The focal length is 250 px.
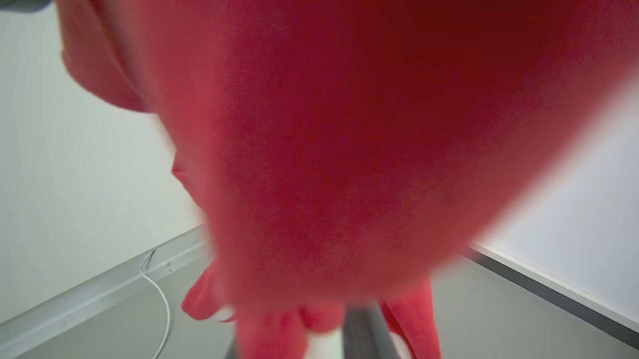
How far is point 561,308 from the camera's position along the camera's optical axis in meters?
0.523

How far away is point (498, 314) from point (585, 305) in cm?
19.8

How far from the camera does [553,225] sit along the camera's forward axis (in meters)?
0.510

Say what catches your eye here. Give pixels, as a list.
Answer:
- jersey [359,149]

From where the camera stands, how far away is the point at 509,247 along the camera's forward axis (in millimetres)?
604

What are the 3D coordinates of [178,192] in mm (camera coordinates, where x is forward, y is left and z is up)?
(622, 358, 18)

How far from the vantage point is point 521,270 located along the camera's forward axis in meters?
0.599

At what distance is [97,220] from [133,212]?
68 millimetres

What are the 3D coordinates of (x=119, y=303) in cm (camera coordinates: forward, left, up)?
(57.1, 48.0, -25.3)

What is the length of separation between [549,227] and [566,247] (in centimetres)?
5.2

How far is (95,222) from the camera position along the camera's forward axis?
52.2cm

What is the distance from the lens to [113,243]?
0.561 metres

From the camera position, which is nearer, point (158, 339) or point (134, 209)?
point (158, 339)

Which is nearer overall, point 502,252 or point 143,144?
point 143,144

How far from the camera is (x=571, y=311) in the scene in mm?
512

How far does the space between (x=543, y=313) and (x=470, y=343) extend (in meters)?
0.195

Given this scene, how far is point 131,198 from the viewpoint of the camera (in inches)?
21.87

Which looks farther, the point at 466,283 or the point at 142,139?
the point at 466,283
